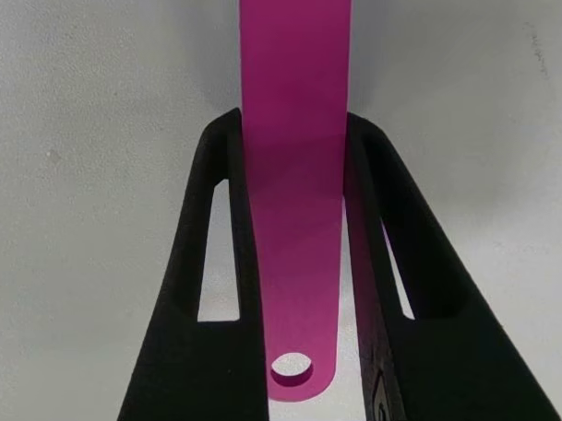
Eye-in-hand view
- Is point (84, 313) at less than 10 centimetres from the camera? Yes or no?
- No.
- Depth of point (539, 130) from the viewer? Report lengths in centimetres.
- 13.0 centimetres.
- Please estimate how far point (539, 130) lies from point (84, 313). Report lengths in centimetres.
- 11.6 centimetres.
